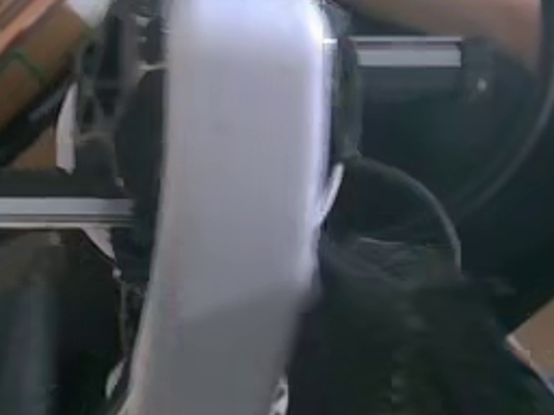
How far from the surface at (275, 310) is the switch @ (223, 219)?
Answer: 12 millimeters
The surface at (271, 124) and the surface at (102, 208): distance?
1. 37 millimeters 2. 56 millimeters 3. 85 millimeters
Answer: 1. 37 millimeters
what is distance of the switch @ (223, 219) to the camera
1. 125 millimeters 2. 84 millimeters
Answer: 2. 84 millimeters
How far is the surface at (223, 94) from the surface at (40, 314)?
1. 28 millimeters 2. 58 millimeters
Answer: 1. 28 millimeters
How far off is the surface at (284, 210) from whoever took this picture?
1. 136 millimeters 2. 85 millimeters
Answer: 2. 85 millimeters
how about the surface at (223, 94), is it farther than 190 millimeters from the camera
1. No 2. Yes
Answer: 1. No
